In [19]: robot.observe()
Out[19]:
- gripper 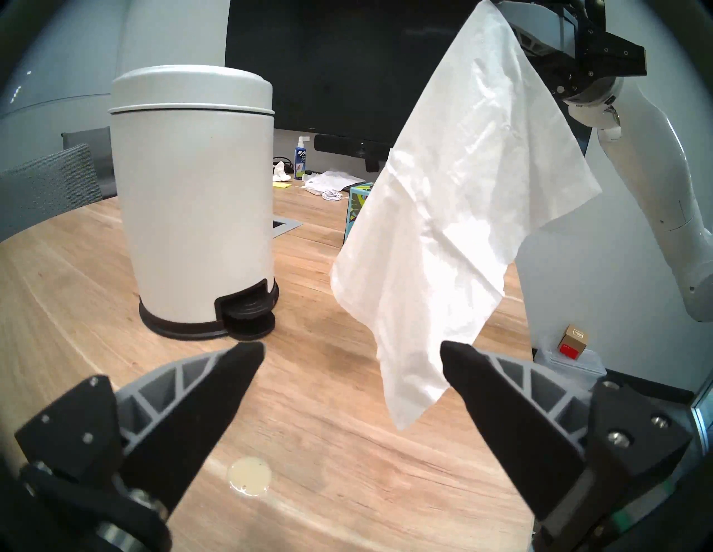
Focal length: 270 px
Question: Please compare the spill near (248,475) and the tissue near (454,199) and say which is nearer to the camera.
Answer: The tissue.

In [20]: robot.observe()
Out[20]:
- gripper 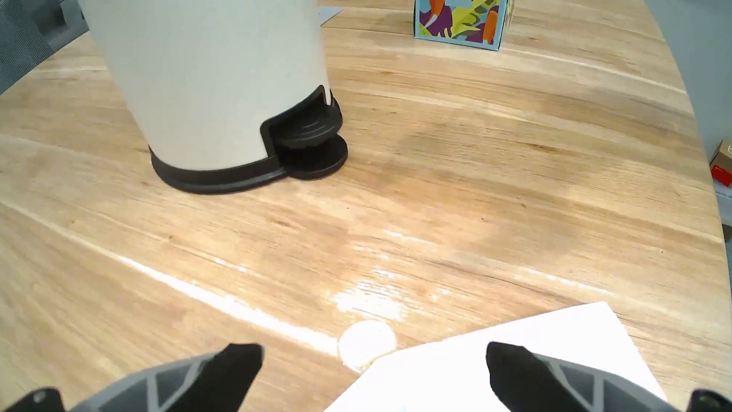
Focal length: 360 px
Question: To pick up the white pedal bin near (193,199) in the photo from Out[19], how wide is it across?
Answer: Approximately 15.3 cm.

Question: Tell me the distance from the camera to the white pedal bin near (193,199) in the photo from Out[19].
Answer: Approximately 22.7 cm.

